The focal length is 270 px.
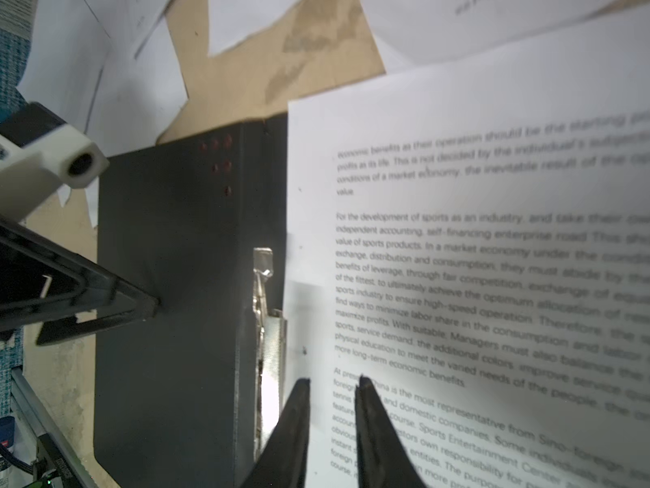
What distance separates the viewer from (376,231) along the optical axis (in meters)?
0.127

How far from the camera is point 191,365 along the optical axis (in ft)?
0.684

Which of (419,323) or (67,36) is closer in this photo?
(419,323)

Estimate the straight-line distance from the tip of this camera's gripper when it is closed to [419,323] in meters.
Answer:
0.048

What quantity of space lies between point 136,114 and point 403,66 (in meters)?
0.252

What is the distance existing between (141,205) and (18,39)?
0.560m

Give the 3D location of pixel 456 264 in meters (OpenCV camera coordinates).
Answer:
(0.053, 0.008, 0.108)

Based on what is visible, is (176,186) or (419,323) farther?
(176,186)

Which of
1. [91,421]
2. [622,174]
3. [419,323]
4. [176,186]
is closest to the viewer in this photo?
[622,174]

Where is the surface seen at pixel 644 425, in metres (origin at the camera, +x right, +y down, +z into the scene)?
(0.097, 0.052, 0.081)

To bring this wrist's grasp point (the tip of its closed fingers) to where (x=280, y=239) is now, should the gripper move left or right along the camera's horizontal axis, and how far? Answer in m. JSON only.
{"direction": "left", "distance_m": 0.027}

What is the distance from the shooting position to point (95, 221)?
1.023ft

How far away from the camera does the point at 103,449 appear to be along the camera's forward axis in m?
0.299

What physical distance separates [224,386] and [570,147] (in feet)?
0.712

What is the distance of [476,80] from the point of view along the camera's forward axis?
0.104 m

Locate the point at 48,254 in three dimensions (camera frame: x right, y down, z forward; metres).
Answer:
(-0.166, 0.006, 0.169)

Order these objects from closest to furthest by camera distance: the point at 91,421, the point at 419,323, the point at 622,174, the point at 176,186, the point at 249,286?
the point at 622,174 → the point at 419,323 → the point at 249,286 → the point at 176,186 → the point at 91,421

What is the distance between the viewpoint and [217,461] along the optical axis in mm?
194

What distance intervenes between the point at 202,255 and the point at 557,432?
0.677 ft

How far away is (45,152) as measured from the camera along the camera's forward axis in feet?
0.606

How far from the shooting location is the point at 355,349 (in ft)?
0.440

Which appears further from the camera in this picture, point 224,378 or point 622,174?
point 224,378

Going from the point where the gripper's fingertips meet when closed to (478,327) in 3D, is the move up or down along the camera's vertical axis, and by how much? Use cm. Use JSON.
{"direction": "up", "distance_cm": 1.9}

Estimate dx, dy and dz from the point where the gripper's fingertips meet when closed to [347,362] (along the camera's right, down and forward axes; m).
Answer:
(0.009, 0.006, 0.042)

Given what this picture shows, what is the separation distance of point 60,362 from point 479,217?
20.92 inches

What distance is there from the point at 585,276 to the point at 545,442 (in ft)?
0.184

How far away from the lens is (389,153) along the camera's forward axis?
0.123 meters
